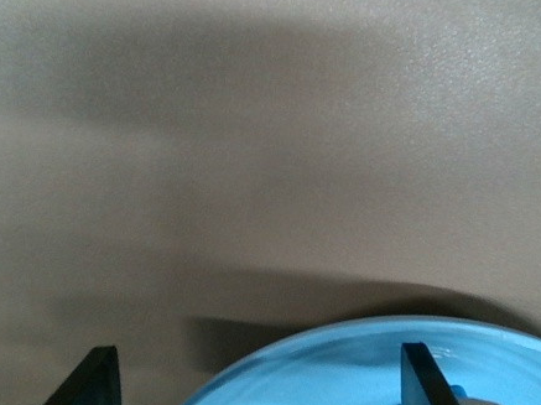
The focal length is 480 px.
- How much farther away does the blue plate at [302, 404] sit than the surface at [420, 396]? [centimeters] Return JSON.
- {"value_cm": 4.3}
- Measure how far the surface at [112, 247] and the blue plate at [302, 404] are from each other. [centimeters] Return JSON.
- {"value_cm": 8.5}
- How distant is the surface at [142, 393] from the surface at [318, 338]? [centimeters] Return JSON.
- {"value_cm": 8.0}
